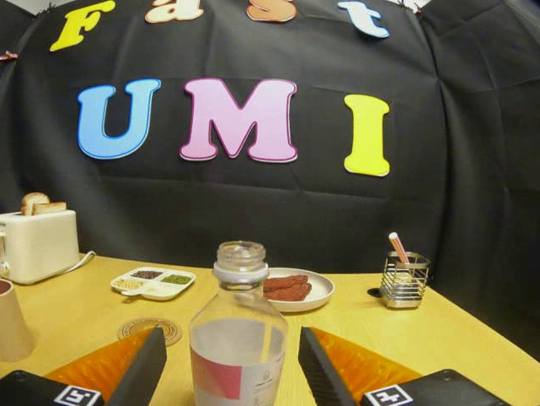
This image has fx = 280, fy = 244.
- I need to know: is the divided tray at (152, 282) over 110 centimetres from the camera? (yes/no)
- No.
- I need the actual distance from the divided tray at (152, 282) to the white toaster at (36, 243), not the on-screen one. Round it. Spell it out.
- Thirty centimetres.
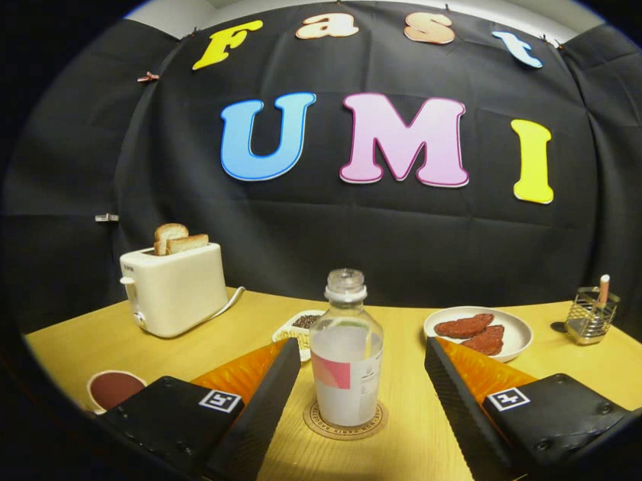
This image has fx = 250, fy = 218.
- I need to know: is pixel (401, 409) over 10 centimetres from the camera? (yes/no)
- Yes.
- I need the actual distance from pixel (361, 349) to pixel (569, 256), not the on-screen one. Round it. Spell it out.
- Eighty-four centimetres.
